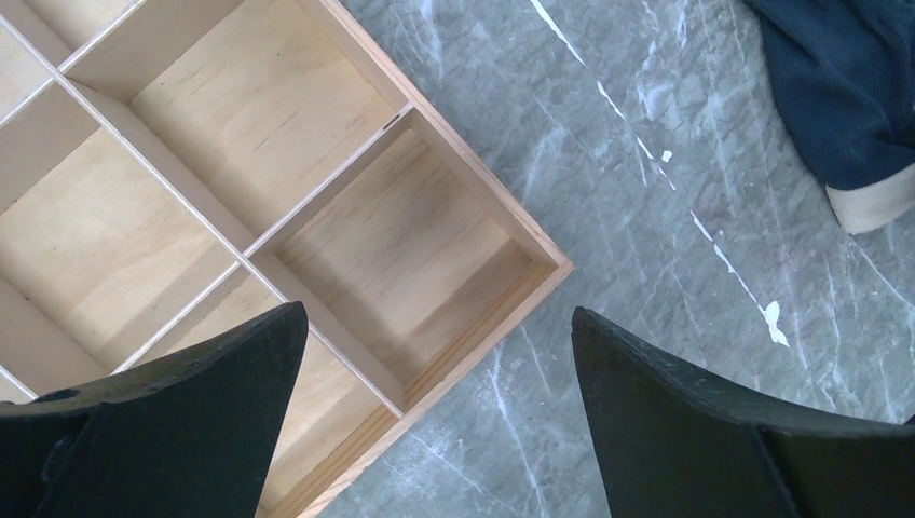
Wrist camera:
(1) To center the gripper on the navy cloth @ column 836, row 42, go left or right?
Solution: For the navy cloth, it's right.
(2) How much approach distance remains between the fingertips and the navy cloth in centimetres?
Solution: That'd be 18.9 centimeters.
